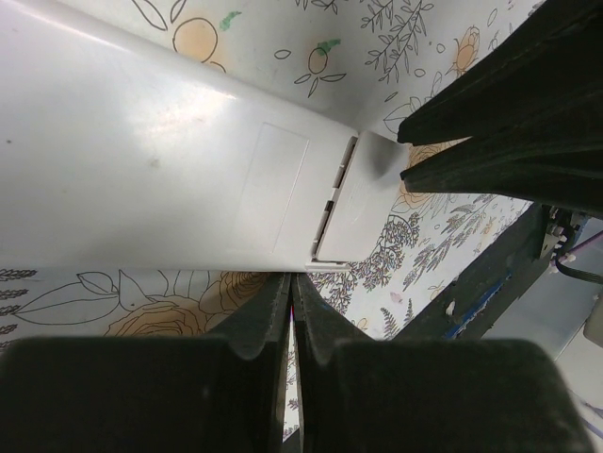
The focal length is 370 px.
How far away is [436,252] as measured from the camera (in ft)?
0.750

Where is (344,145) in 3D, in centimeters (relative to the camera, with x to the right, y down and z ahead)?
(1.6, -2.7, 12.0)

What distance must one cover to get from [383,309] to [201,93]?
6.57 inches

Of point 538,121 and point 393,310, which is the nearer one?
point 538,121

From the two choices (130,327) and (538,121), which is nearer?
(538,121)

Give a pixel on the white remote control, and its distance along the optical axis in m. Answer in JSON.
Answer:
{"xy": [141, 170], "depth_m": 0.084}

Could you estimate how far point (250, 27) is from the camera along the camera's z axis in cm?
10.5

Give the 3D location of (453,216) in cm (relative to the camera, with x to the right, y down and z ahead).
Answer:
(9.7, -0.8, 22.4)

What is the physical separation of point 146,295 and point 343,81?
10.0cm

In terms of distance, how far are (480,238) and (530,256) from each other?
0.445 ft

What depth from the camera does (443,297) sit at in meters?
0.267

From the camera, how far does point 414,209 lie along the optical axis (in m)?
0.194

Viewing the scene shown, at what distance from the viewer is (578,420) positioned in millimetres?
30

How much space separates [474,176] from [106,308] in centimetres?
11.7

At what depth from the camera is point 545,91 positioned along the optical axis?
0.101 meters

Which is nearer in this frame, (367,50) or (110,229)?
(110,229)

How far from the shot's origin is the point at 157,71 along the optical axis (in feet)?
0.259

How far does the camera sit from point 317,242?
0.428 ft
